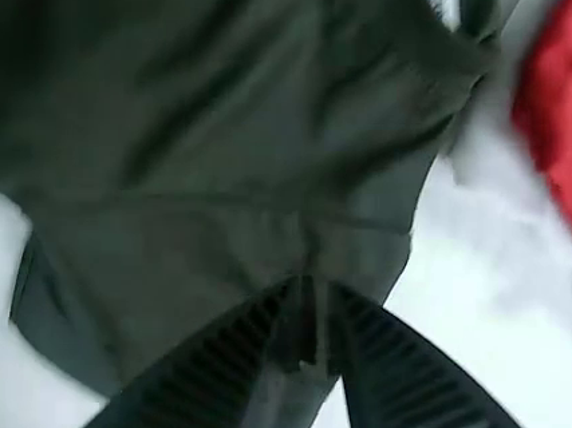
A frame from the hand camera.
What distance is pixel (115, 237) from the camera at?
22.8 centimeters.
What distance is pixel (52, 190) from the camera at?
22.5 centimeters.
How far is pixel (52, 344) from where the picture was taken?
22.8 centimeters.
